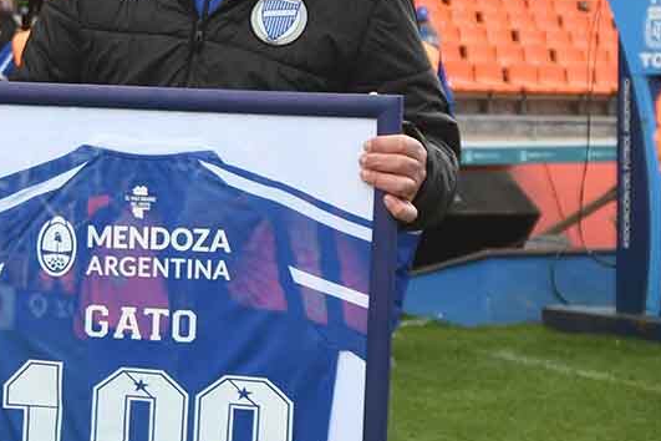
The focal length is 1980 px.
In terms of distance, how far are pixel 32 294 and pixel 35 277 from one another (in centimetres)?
3

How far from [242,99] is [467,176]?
34.5 feet

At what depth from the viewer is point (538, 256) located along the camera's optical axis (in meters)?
12.6

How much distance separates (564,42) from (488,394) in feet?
48.2

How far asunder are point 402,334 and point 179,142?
8573mm

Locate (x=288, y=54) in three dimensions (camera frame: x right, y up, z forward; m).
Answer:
(-0.07, 0.28, 3.38)

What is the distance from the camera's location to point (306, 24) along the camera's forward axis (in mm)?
3375

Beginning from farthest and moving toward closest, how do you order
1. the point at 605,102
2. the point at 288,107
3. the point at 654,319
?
the point at 605,102 > the point at 654,319 > the point at 288,107

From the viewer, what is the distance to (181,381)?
3.19m

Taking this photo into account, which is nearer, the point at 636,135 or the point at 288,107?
the point at 288,107

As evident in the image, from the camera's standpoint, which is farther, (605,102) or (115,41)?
(605,102)

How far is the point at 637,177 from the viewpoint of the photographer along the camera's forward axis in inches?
466

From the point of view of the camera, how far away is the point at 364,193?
10.3 feet

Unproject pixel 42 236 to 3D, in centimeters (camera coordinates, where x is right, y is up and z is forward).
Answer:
(-47, -3, 322)

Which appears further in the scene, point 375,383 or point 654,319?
point 654,319

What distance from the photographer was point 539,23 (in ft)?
79.1

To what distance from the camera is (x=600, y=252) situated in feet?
42.7

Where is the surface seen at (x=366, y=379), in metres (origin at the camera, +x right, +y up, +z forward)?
(0.06, -0.25, 3.15)

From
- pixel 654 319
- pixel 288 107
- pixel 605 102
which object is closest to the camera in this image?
pixel 288 107

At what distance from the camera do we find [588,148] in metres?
13.2

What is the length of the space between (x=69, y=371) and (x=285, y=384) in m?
0.36

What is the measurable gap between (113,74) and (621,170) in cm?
870

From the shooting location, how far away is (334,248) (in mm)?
3160
